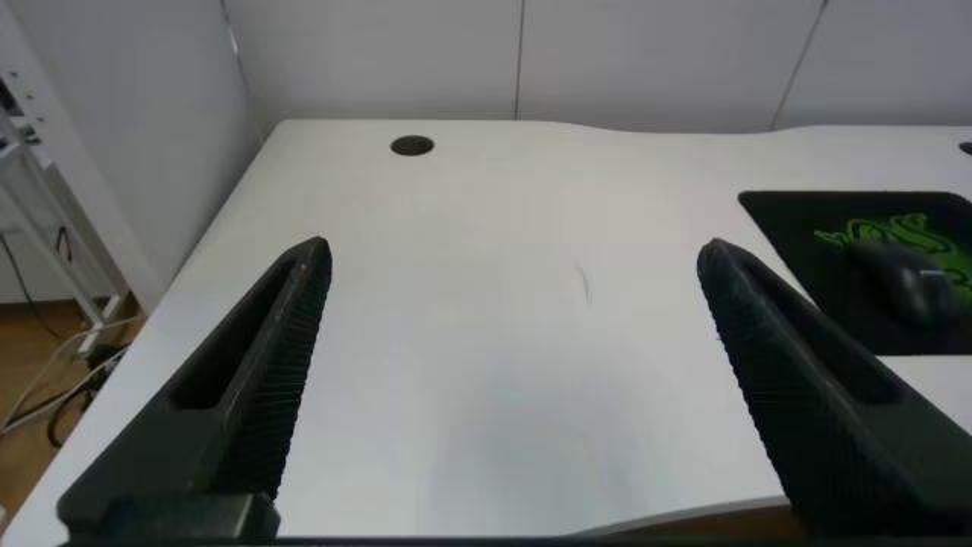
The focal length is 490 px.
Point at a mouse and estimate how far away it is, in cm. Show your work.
Pixel: (908, 280)
Edge pixels: (883, 299), (930, 256)
Apparent size = sqrt((930 - 883)**2 + (299 - 256)**2) = 64 px
Physical size ~ 5.4 cm
Distance = focal length * physical size / apparent size = 490 * 5.4 / 64 = 41.3 cm
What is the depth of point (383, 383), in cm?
37.3
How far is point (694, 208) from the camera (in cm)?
56.2
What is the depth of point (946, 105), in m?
0.755
